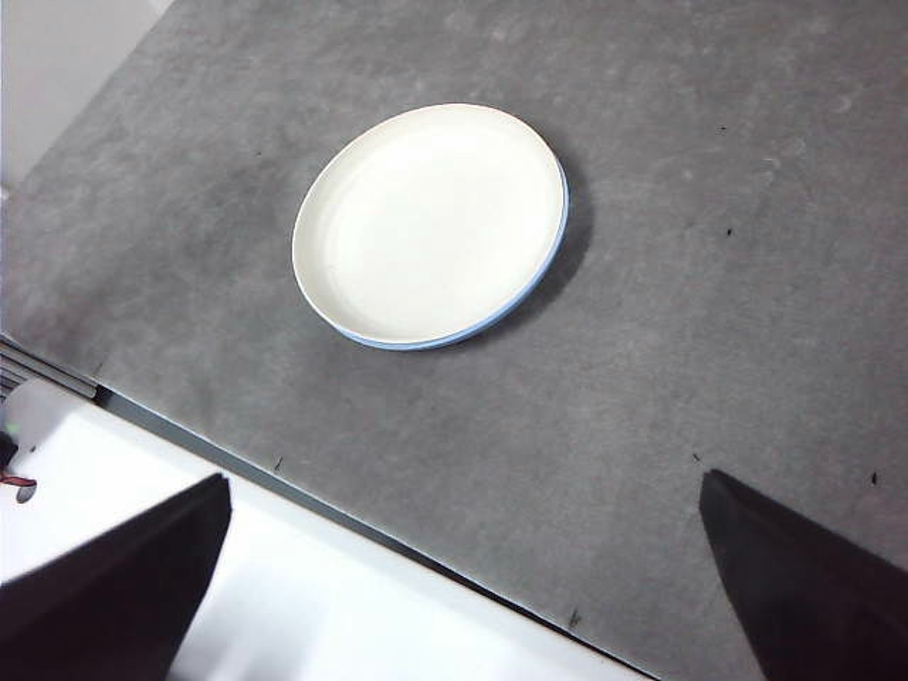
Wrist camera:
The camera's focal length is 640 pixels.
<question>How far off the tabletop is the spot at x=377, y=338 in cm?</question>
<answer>Roughly 2.6 cm</answer>
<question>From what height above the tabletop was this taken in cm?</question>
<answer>Roughly 35.3 cm</answer>
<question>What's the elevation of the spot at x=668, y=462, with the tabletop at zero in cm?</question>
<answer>Roughly 0.0 cm</answer>
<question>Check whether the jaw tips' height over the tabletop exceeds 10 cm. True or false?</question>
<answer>True</answer>
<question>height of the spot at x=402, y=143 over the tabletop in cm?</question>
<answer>Roughly 2.0 cm</answer>
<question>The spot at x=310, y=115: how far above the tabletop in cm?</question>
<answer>Roughly 0.0 cm</answer>
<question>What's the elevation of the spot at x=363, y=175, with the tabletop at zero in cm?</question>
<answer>Roughly 1.7 cm</answer>
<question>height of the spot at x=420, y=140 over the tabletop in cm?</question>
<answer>Roughly 1.9 cm</answer>
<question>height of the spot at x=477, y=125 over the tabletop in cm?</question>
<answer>Roughly 2.6 cm</answer>
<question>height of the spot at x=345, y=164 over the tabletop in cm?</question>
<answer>Roughly 2.7 cm</answer>
